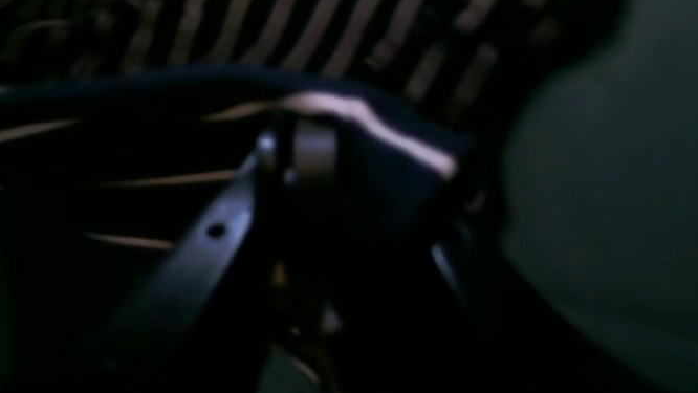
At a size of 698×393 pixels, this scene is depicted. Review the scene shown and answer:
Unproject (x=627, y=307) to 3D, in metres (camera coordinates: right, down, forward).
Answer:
(0.125, 0.050, 0.265)

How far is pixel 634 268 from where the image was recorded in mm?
269

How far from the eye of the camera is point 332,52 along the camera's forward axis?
33.4 centimetres

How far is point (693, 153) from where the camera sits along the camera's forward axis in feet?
0.92

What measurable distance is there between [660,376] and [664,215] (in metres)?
0.07

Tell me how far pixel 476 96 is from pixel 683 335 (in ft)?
0.48

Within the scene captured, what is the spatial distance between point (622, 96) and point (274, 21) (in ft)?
0.66

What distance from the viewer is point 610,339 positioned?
0.862 feet

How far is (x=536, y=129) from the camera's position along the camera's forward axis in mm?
299

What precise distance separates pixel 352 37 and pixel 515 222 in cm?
14.2

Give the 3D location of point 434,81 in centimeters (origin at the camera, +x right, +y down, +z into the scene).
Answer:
(4.7, -6.4, 31.5)

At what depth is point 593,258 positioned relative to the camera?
0.898 feet

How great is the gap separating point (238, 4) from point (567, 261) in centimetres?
24.3

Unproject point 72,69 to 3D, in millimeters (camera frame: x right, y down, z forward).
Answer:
(-180, -83, 366)

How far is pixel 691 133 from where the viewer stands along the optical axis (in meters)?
0.28

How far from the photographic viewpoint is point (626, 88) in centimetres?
29.7

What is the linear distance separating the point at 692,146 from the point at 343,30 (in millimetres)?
194

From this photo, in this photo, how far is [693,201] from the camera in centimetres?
27.4
